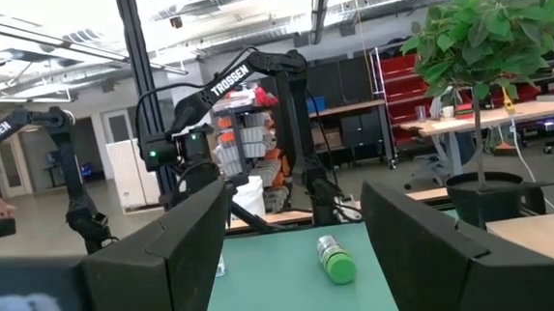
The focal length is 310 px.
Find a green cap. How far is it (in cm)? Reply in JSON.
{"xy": [340, 264], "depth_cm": 50.0}
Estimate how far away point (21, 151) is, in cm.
441.5
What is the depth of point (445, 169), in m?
2.968
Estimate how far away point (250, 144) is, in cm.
278.9
